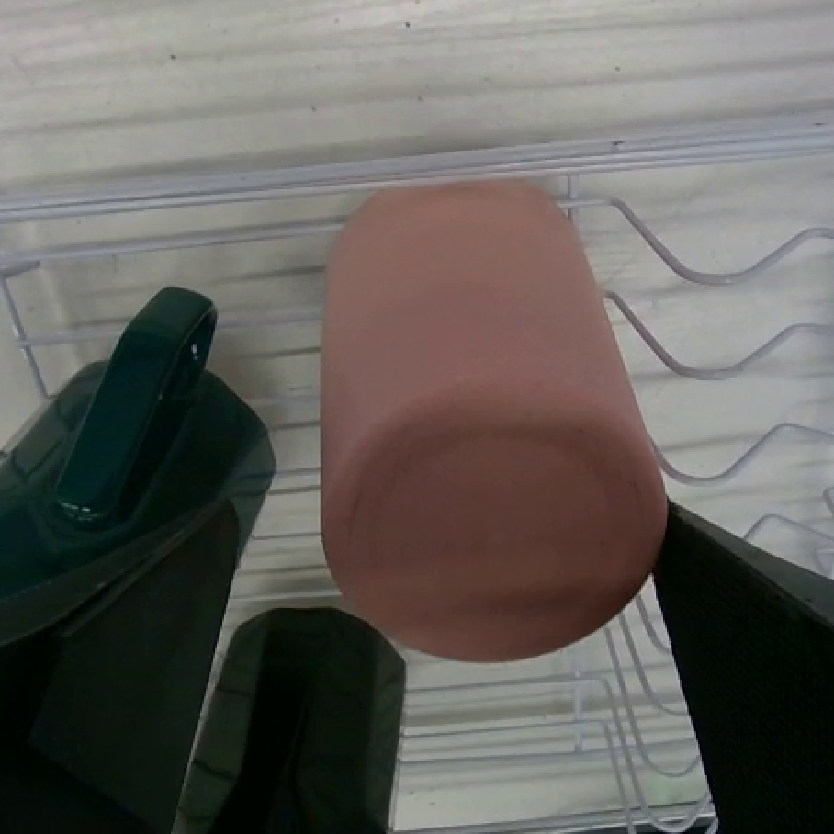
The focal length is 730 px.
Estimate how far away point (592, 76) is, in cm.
23.7
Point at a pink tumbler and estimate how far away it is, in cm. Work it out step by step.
Pixel: (495, 493)
Edge pixels: (324, 424), (640, 420)
Size in pixels = √((640 − 324)² + (424 − 420)²) = 316 px
Actual size ≈ 5.5 cm
Depth = focal length × actual size ÷ size in pixels = 730 × 5.5 ÷ 316 = 12.7 cm
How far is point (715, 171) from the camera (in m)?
0.252
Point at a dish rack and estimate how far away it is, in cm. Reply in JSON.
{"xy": [822, 370], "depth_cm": 28.6}
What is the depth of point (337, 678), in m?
0.271
